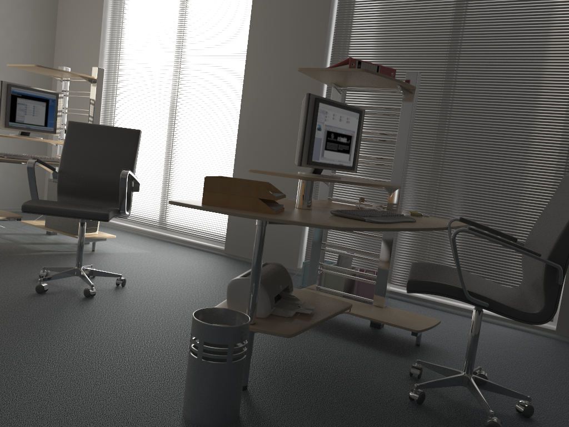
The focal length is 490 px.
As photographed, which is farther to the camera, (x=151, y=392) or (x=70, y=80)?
(x=70, y=80)

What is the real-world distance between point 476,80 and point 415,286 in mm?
2224

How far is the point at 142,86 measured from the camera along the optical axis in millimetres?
5262

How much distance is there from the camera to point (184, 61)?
4956 mm

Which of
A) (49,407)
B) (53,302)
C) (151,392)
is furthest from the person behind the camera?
(53,302)

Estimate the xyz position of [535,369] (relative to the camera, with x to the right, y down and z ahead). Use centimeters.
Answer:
(137, 85, 268)

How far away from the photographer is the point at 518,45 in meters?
3.45

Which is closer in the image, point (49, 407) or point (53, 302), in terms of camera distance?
point (49, 407)

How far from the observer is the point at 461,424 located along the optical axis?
1.96 m

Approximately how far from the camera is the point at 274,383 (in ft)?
6.94

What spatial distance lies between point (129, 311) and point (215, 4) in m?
3.37

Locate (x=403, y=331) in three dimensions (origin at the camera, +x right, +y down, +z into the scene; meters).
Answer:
(0.74, 0.73, 3.05)

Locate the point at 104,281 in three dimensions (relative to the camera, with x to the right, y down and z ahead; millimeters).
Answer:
(-1226, 459, 3349)

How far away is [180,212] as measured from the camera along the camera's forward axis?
205 inches

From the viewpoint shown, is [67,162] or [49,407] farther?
[67,162]

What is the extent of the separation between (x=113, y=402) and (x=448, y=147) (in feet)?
9.55

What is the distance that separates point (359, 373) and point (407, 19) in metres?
2.78

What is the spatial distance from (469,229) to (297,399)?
96cm

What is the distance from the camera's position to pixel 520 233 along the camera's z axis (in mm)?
3470

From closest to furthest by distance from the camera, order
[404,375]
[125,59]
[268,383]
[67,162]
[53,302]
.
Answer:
[268,383], [404,375], [53,302], [67,162], [125,59]

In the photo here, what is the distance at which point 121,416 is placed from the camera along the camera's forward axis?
1718 millimetres

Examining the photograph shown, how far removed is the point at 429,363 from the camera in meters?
2.32

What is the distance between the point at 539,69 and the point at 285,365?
266 centimetres
